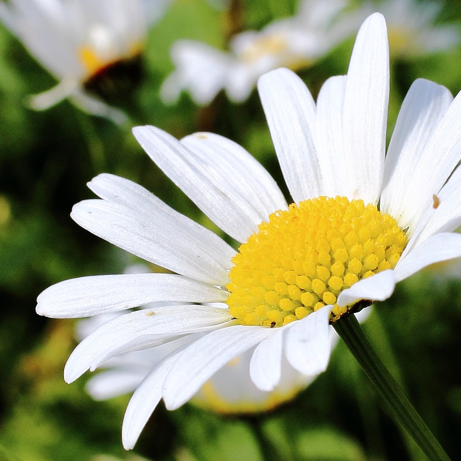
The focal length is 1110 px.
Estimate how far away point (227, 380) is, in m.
0.115
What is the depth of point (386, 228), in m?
0.092
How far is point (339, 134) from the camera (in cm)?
10.1
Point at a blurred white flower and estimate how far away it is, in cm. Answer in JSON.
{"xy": [213, 391], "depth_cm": 11.6}
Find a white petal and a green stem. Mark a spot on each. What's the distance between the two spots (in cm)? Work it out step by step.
White petal: pixel (121, 294), depth ≈ 9.1 cm
Green stem: pixel (388, 388), depth ≈ 8.1 cm
Difference in the image plane ≈ 2.2 cm
Depth difference = 9.1 − 8.1 = 1.0 cm
Straight-line distance = √(difference in the image plane² + depth difference²) = √(2.2² + 1.0²) = 2.4 cm
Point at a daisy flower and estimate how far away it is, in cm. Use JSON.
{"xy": [299, 239], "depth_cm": 9.2}
